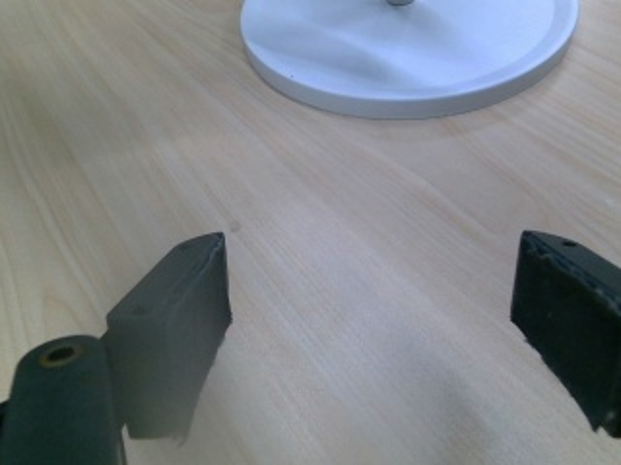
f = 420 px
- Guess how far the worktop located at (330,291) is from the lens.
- It's about 17cm away.
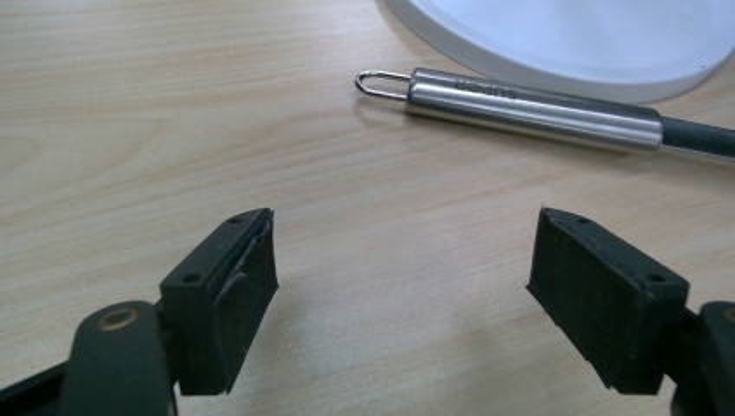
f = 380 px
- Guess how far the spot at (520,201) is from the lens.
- It's about 15cm away.
